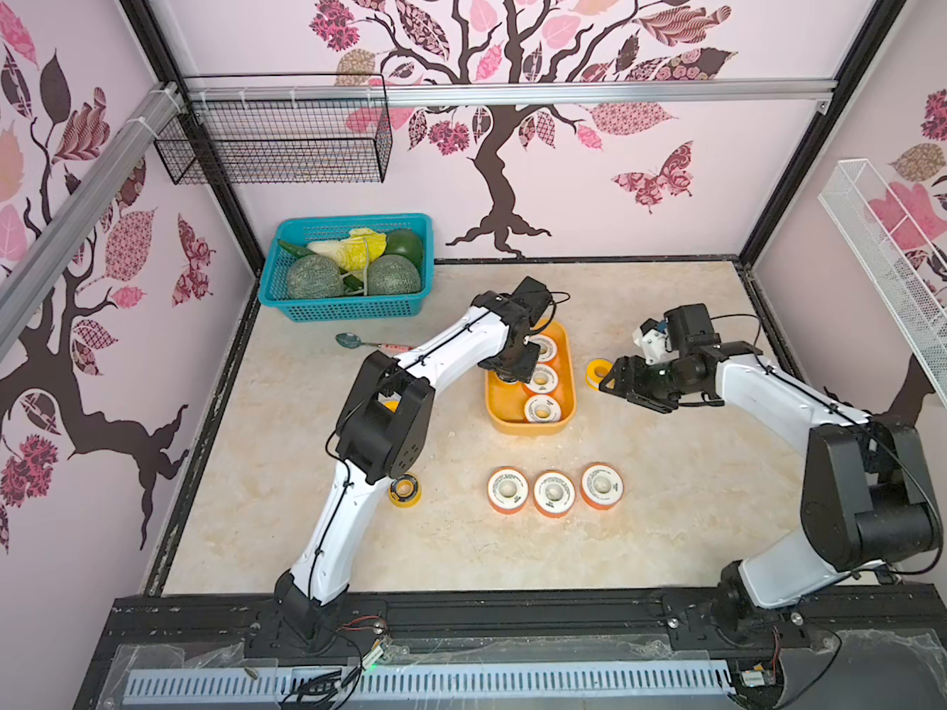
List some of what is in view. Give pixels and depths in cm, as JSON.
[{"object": "yellow white cabbage toy", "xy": [355, 252], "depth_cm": 112.8}, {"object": "dark green avocado", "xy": [398, 241], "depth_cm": 114.9}]
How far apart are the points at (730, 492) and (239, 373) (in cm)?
95.0
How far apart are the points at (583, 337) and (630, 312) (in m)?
0.13
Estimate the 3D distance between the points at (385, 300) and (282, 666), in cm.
62.7
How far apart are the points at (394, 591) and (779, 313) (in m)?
1.00
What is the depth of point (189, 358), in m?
0.97
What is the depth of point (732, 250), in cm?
124.9
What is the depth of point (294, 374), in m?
1.05
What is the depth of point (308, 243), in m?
1.19
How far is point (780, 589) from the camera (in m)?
0.60
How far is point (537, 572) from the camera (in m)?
0.81
